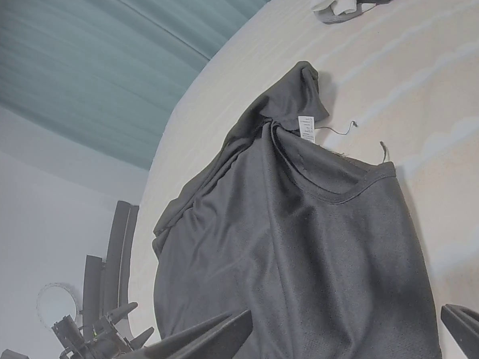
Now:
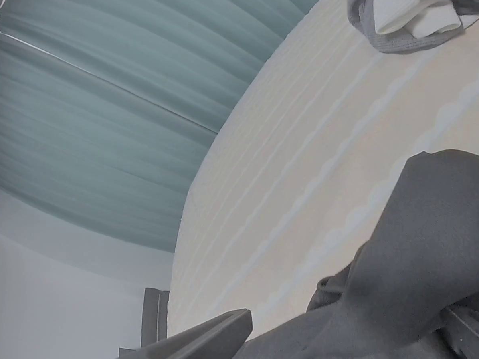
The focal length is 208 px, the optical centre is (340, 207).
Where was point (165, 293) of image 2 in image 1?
[135, 208]
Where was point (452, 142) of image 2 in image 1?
hidden
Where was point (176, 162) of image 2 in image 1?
[167, 82]
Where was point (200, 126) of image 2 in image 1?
[196, 51]
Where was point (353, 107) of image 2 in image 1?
[290, 53]
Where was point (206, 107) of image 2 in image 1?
[205, 34]
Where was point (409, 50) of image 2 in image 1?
[329, 22]
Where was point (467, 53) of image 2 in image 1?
[352, 27]
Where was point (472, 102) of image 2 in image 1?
[333, 54]
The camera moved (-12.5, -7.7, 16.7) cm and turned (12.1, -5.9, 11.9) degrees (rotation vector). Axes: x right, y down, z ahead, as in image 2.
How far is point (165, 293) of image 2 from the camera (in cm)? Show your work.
Match in image 1: (135, 208)
Lens distortion: too large to triangulate
Depth ≈ 168.7 cm
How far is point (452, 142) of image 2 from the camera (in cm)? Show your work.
Match in image 1: hidden, so can't triangulate
Depth ≈ 14.0 cm
